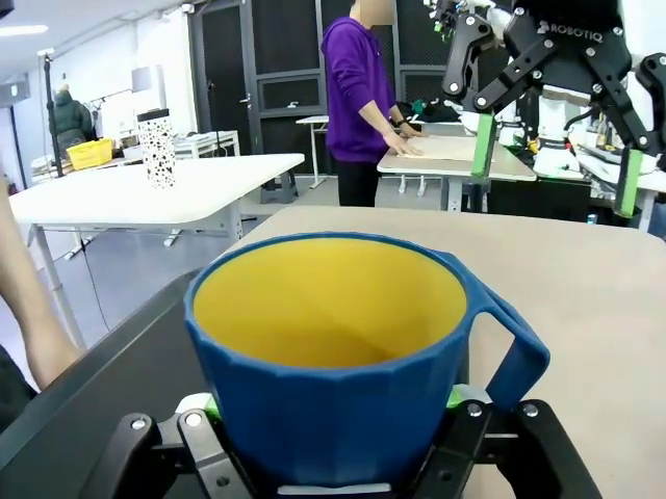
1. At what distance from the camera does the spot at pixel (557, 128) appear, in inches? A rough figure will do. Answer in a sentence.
The spot at pixel (557, 128) has a depth from the camera of 49 in.
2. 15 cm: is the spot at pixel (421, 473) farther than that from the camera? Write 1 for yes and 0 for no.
0
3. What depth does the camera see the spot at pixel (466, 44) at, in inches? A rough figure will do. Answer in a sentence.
In this image, the depth of the spot at pixel (466, 44) is roughly 7 in.
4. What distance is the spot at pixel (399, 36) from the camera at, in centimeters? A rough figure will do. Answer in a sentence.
In this image, the depth of the spot at pixel (399, 36) is roughly 357 cm.
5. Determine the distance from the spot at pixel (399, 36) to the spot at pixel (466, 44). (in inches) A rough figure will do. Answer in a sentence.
The spot at pixel (399, 36) and the spot at pixel (466, 44) are 162 in apart.
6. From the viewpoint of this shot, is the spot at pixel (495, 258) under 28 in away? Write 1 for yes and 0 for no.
1
